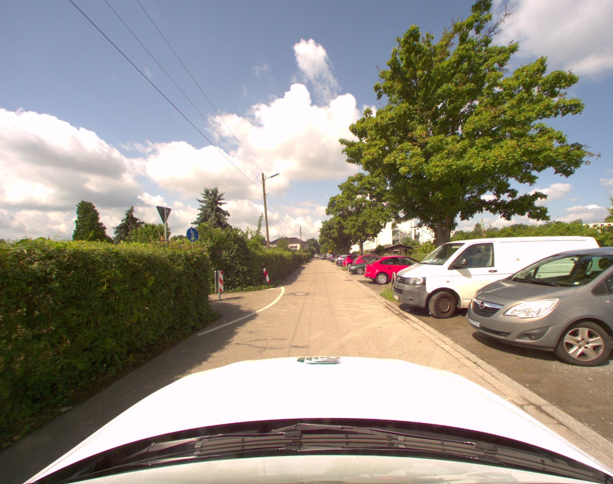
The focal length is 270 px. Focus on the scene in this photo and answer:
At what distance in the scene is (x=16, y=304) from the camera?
249cm

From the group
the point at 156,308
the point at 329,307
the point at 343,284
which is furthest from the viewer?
the point at 343,284

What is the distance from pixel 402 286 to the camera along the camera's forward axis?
6756mm

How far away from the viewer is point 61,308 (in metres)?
3.09

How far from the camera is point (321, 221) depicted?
44.6 metres

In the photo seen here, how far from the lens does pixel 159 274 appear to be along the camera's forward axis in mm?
4436

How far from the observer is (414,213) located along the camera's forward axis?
8.93 m

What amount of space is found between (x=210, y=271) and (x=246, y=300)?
3.41m

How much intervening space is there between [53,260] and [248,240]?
997 centimetres

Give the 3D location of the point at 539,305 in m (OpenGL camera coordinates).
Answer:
(3.35, -0.90, -3.69)

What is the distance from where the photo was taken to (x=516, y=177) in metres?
7.59

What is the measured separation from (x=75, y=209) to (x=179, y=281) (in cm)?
5680

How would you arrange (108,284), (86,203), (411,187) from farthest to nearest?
(86,203), (411,187), (108,284)

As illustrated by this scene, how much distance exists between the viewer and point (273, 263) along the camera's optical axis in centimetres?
1477

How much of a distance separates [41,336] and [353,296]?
840cm

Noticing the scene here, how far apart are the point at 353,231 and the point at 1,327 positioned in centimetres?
2282

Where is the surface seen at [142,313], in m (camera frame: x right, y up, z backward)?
(-2.40, -1.05, -3.98)

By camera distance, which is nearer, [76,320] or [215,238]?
[76,320]

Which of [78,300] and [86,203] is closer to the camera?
[78,300]

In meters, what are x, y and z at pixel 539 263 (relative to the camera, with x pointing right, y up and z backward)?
(4.41, -0.41, -4.89)

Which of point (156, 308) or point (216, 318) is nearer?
point (156, 308)

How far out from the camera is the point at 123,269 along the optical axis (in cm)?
368

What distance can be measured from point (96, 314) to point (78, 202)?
58.7 meters
